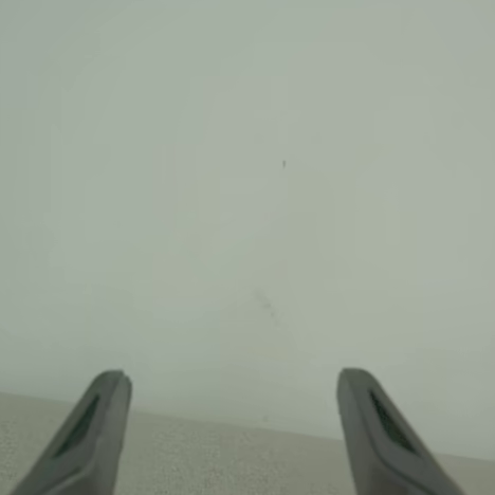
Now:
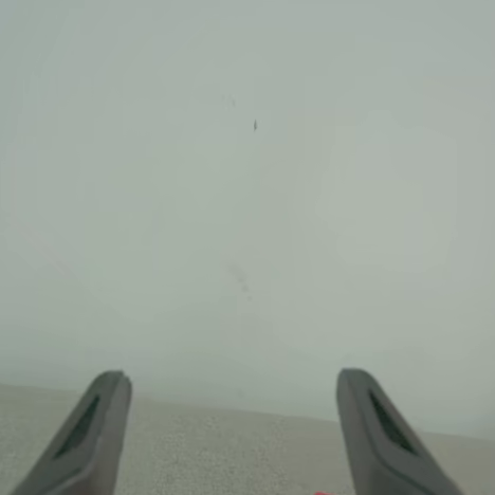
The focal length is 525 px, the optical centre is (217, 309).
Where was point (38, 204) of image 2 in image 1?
[80, 229]
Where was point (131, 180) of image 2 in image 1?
[167, 207]
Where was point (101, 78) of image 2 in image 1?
[141, 114]
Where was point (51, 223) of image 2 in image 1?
[91, 247]
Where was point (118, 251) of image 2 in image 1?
[153, 274]
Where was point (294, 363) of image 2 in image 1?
[319, 385]
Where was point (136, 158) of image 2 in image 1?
[173, 187]
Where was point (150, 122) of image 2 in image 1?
[186, 153]
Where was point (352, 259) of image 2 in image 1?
[376, 284]
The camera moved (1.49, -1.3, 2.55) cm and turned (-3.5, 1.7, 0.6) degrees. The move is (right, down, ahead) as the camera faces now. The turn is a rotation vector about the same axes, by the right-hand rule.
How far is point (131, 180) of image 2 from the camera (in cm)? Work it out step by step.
Match in image 1: (167, 207)
Lens distortion: small
Corrected for the turn = (167, 207) rotated by (3.5, -1.7, -0.6) degrees = (149, 173)
Disparity in x = 149 - 131 = 18 px
Pixels from centre = 149 - 217 = -68 px
Depth = (focal length * move right - pixels from centre * move ahead) / disparity = (525 * 1.49 - (-68) * 2.55) / 18 = (782.25 - (-173.4)) / 18 = 955.65 / 18 = 53.1 cm
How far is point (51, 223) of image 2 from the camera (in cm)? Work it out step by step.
Match in image 1: (91, 247)
Lens distortion: small
Corrected for the turn = (91, 247) rotated by (3.5, -1.7, -0.6) degrees = (72, 215)
Disparity in x = 72 - 51 = 21 px
Pixels from centre = 72 - 217 = -145 px
Depth = (focal length * move right - pixels from centre * move ahead) / disparity = (525 * 1.49 - (-145) * 2.55) / 21 = (782.25 - (-369.75)) / 21 = 1152 / 21 = 54.9 cm
